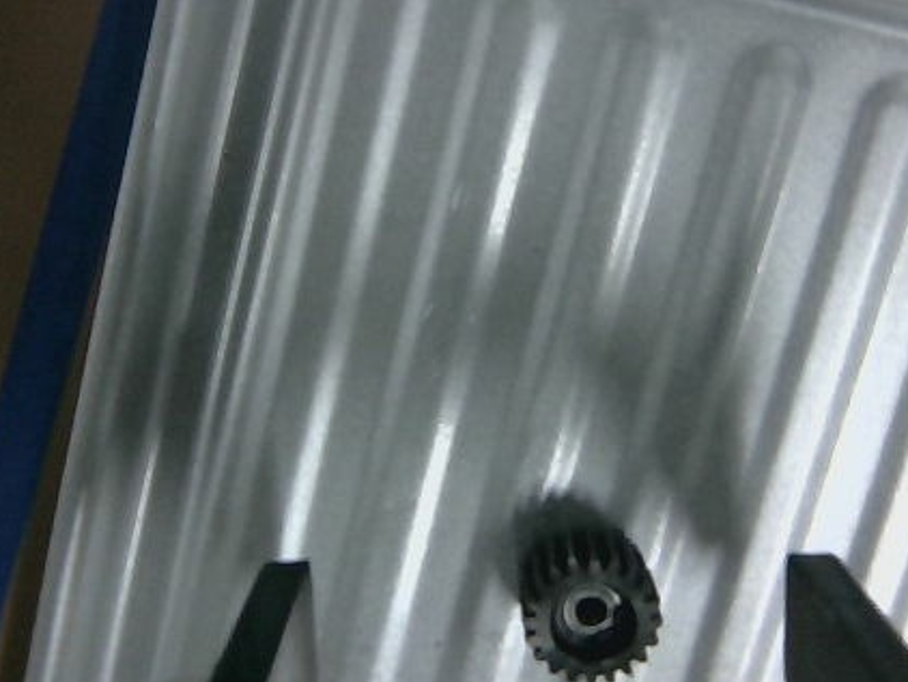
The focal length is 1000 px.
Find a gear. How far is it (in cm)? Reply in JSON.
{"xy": [588, 594], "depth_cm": 15.5}
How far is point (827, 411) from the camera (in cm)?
15.9
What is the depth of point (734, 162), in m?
0.154
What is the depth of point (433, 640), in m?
0.165
